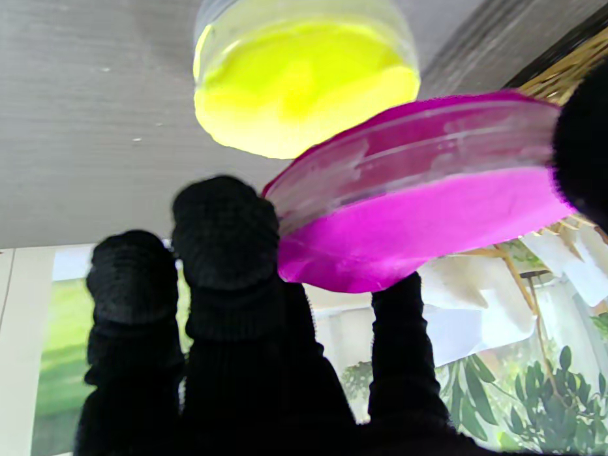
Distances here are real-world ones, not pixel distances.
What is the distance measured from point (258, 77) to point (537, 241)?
0.831 metres

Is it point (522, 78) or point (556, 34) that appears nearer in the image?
point (556, 34)

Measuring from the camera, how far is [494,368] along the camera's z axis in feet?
2.032

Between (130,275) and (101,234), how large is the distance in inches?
13.01

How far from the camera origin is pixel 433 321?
1.878 ft

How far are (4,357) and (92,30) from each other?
0.368 m

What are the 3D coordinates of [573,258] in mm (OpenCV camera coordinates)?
(599, 67, 820)

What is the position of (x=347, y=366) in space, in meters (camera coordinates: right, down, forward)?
(0.056, 0.181, 0.470)

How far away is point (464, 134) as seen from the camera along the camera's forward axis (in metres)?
0.077

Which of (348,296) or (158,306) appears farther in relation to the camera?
(348,296)

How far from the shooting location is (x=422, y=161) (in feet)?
0.258

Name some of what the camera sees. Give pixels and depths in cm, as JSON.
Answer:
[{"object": "yellow culture dish", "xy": [304, 82], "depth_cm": 12.5}]

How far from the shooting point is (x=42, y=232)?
333 mm

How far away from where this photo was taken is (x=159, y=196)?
30.1cm

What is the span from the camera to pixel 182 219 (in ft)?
0.238

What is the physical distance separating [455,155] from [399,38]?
0.223 ft

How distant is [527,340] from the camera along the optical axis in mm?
687

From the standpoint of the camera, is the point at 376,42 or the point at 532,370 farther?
the point at 532,370
